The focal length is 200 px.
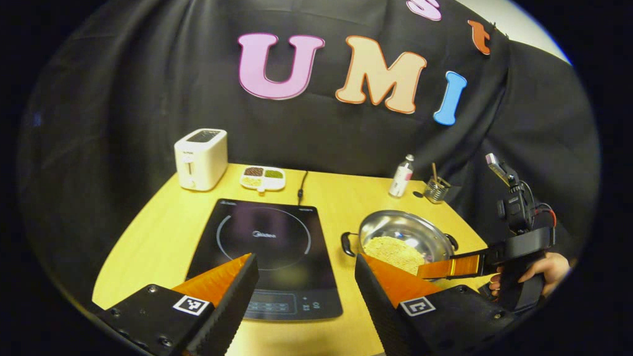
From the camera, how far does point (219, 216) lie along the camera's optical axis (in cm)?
41.7

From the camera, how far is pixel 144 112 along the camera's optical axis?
524 mm

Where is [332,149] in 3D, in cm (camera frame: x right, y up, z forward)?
(6.6, 13.3, 80.4)

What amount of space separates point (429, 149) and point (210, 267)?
0.960 m

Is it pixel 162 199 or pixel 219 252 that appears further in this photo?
pixel 162 199

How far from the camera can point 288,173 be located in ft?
2.617

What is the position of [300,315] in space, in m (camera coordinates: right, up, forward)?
(-0.022, -0.244, 0.236)

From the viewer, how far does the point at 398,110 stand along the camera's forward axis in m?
0.709

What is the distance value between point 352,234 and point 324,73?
2.055ft

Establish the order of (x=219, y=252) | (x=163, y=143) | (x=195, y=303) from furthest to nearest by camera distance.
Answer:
(x=163, y=143) → (x=219, y=252) → (x=195, y=303)

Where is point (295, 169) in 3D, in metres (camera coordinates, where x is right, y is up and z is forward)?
(-0.088, 0.038, 0.832)

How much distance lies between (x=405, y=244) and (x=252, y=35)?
96.1 cm

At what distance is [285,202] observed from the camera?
2.004ft

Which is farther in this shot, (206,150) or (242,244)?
(206,150)

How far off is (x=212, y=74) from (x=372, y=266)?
2.788 ft

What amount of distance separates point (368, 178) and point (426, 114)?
42.5 centimetres

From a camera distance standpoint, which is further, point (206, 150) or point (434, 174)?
point (434, 174)

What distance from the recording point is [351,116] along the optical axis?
0.733 metres

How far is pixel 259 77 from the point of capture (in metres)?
0.632

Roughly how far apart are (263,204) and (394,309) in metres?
0.468

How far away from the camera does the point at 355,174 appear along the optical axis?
34.24 inches

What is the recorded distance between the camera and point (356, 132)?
0.769m

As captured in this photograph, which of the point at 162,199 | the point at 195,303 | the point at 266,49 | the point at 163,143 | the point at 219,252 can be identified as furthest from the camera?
the point at 163,143
